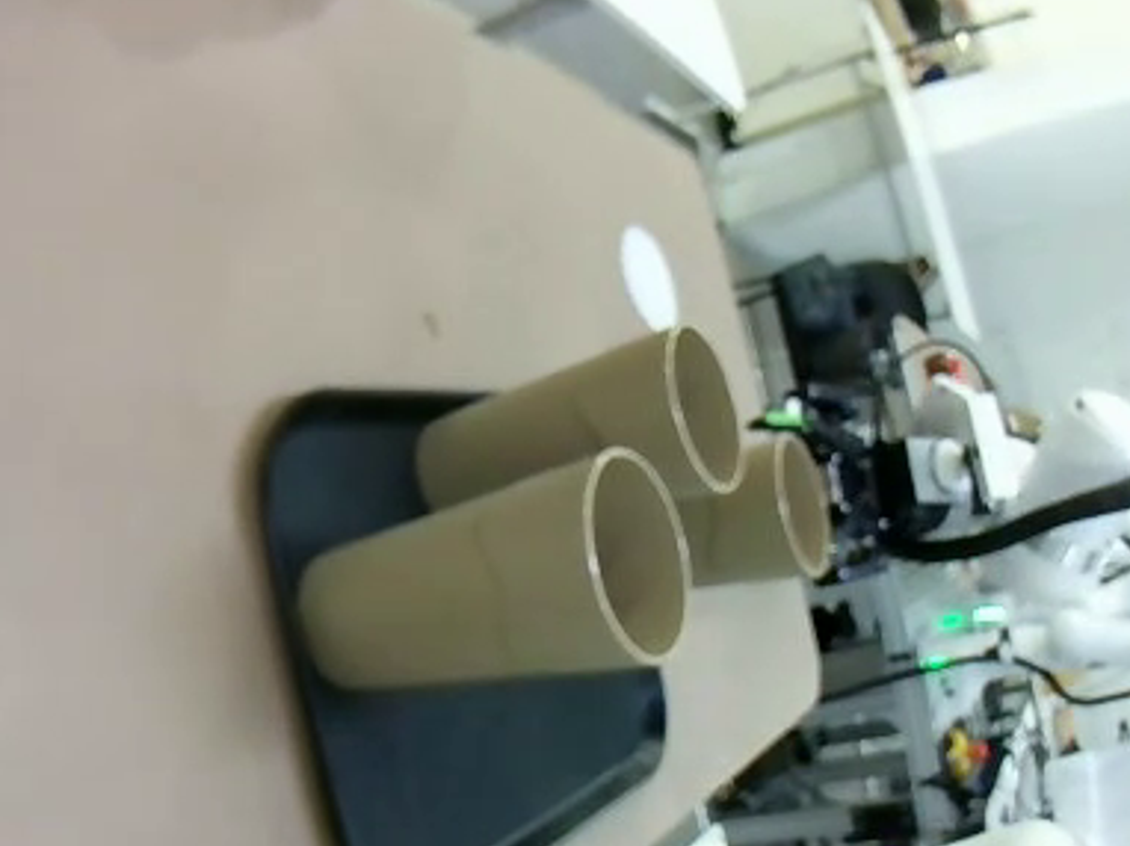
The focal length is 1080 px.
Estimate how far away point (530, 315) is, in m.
0.720
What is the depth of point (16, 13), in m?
0.369
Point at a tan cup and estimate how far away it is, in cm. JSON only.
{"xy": [551, 575], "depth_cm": 39.1}
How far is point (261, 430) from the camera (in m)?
0.472
